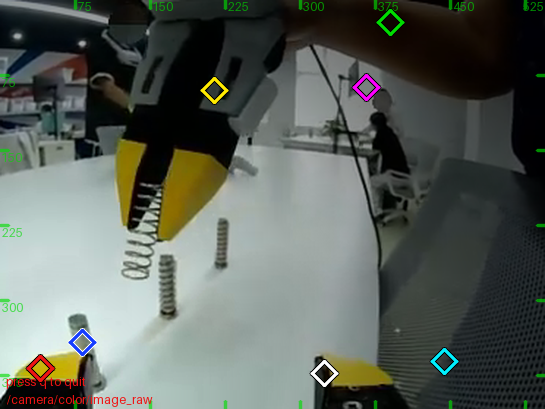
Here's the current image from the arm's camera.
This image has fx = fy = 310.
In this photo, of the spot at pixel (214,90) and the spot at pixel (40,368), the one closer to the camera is the spot at pixel (40,368).
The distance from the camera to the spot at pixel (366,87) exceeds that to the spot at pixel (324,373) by 4.004 m.
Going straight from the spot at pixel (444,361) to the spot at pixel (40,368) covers 0.268 m.
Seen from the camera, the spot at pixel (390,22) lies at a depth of 0.212 m.
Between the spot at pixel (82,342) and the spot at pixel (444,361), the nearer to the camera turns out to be the spot at pixel (82,342).
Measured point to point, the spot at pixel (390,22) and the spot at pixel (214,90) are 0.173 m apart.
